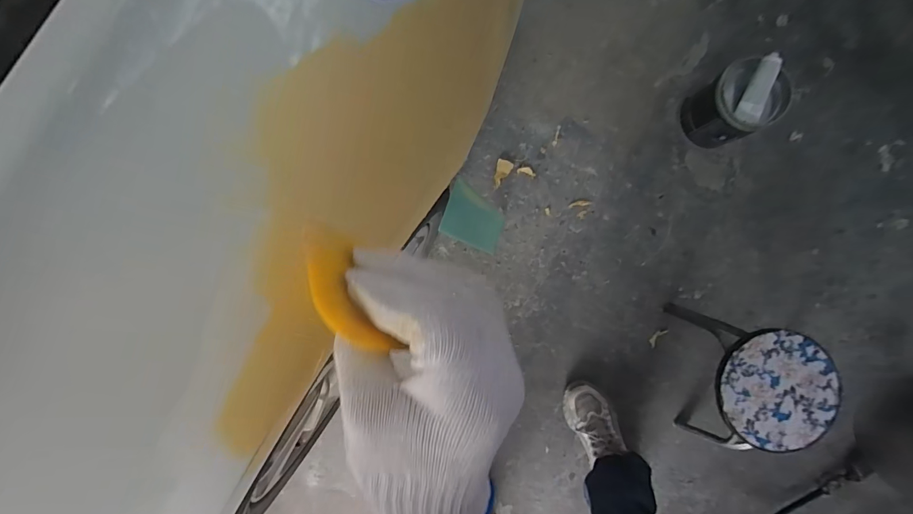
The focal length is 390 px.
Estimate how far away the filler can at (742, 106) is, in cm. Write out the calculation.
Edge pixels: (681, 127), (789, 78)
Physical size ≈ 26.9 cm
Size in pixels = √((789 - 681)² + (127 - 78)²) = 119 px
Depth = focal length × physical size / size in pixels = 390 × 26.9 / 119 = 88.2 cm
